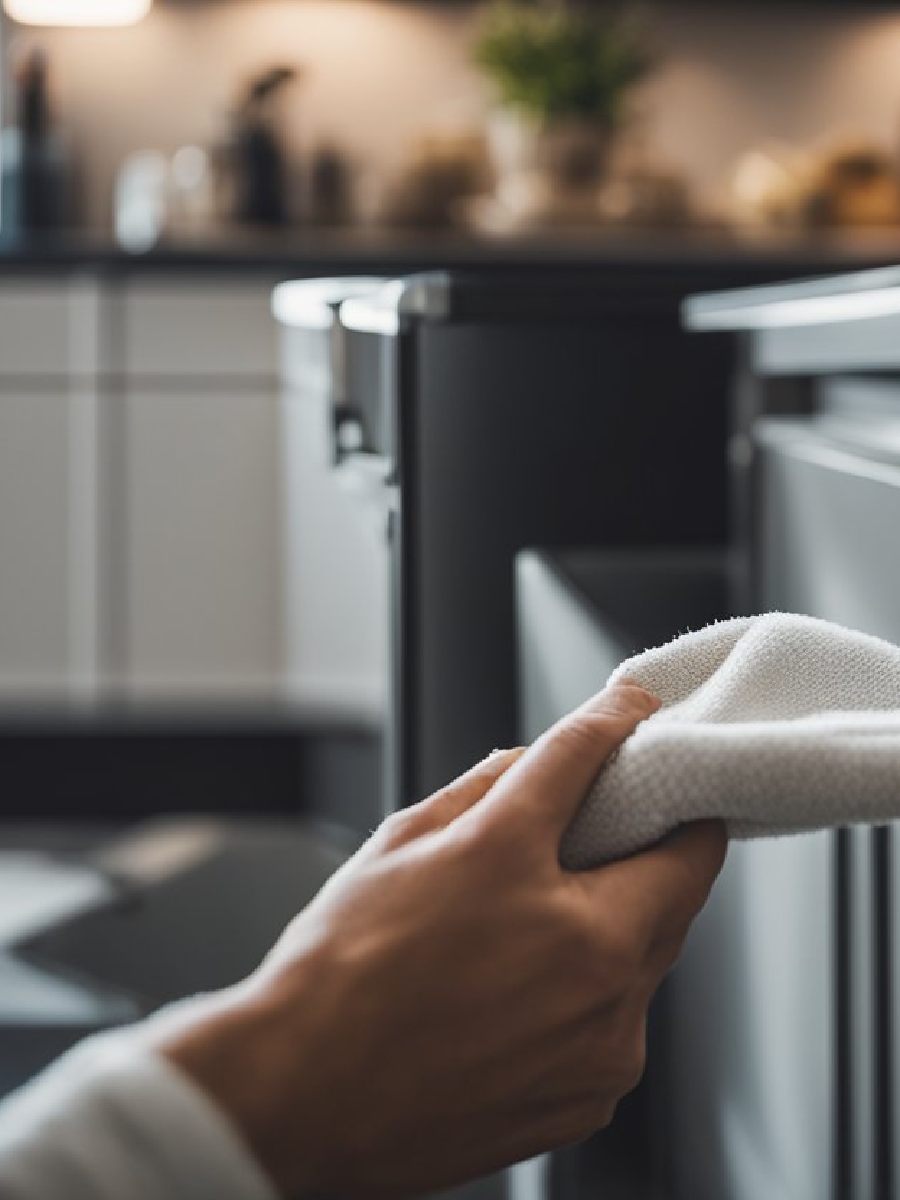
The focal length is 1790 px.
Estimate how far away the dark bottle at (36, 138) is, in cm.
290.8
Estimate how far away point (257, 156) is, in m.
2.922
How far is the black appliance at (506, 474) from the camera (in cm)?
85.8
